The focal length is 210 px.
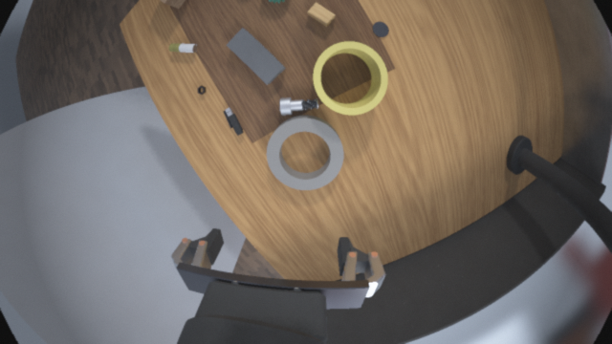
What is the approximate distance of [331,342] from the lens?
0.334 metres

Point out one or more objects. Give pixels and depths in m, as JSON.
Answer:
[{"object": "plug", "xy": [234, 121], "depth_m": 0.300}, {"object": "battery", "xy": [183, 48], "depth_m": 0.245}, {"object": "coin", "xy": [381, 29], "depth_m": 0.237}, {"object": "block", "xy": [255, 55], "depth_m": 0.250}, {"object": "bolt", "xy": [295, 105], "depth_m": 0.277}]

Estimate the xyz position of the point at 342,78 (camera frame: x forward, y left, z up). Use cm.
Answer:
(27.6, -5.3, 13.4)

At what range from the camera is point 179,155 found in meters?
0.695

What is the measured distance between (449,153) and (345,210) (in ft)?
0.730

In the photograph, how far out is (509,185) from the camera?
1.094ft

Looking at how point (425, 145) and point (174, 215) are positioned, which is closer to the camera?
point (425, 145)

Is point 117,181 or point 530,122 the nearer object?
point 530,122

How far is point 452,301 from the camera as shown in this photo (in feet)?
0.914

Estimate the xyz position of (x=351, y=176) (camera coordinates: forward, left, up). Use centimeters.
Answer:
(34.2, -7.6, -0.7)

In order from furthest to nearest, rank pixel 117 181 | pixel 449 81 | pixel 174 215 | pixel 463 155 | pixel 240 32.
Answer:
1. pixel 174 215
2. pixel 117 181
3. pixel 463 155
4. pixel 449 81
5. pixel 240 32

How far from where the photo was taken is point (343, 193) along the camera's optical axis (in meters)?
0.357

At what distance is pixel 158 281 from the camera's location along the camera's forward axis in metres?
0.408

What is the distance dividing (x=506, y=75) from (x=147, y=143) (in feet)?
3.212

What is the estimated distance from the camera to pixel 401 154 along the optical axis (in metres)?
0.321

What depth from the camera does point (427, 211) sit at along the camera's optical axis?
0.368 meters

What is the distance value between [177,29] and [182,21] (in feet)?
0.050

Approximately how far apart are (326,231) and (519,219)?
48.2 centimetres
